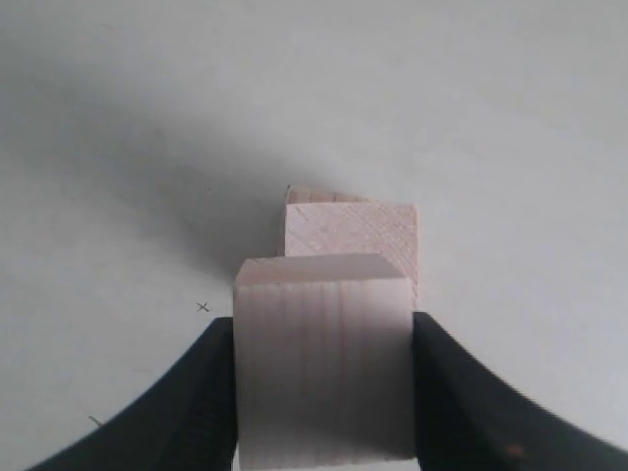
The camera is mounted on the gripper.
1. How do the surface at (x=462, y=66) and the surface at (x=306, y=397) compare, which is closer to the camera?
The surface at (x=306, y=397)
2. Estimate how far the surface at (x=222, y=120) lies from the surface at (x=398, y=100) in the physical scene. Report lengths in inches.
About 5.3 inches
3. Could you work out the distance between the surface at (x=101, y=80) and the surface at (x=209, y=396), in inches?
About 13.5 inches
4. Roughly how far is the surface at (x=306, y=397) from the surface at (x=360, y=138) in the actual scene, in inches?
About 12.0 inches
5. What's farther from the viewpoint: the surface at (x=209, y=396) or the surface at (x=360, y=138)?
The surface at (x=360, y=138)
6. I need to know: is the surface at (x=398, y=100) over 7 inches from the camera?
Yes
7. What's the range from the camera to the surface at (x=101, y=80), in inches?
About 14.5 inches
8. From the viewpoint of this shot, is the surface at (x=222, y=120) under 9.7 inches away?
No
